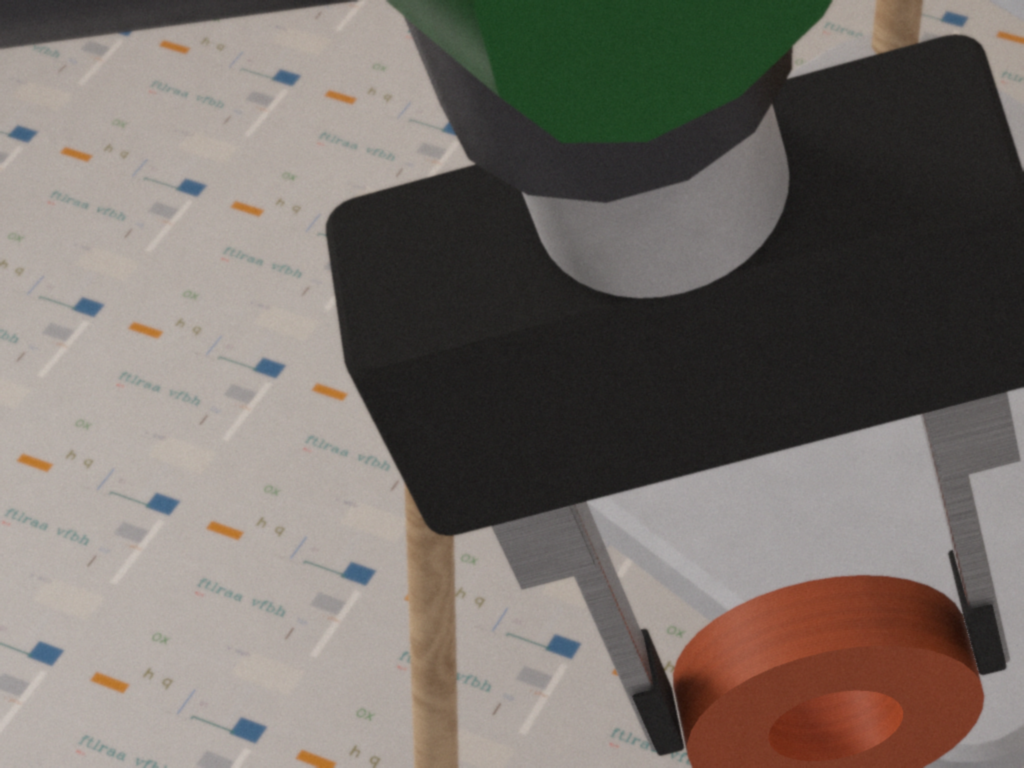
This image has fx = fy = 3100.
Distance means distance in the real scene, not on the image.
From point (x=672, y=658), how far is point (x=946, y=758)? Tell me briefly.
~66 cm
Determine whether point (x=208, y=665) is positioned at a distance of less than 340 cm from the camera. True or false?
True.
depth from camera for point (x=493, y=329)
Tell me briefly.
Estimated at 57 cm.
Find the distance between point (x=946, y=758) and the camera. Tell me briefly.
That's 148 cm.
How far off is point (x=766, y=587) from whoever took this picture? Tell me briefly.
Estimated at 156 cm.
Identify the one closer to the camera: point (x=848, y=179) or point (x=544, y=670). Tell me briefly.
The nearer one is point (x=848, y=179).
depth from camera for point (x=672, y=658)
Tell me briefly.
I'd say 213 cm.
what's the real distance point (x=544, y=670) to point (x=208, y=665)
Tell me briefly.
Roughly 23 cm in a straight line.
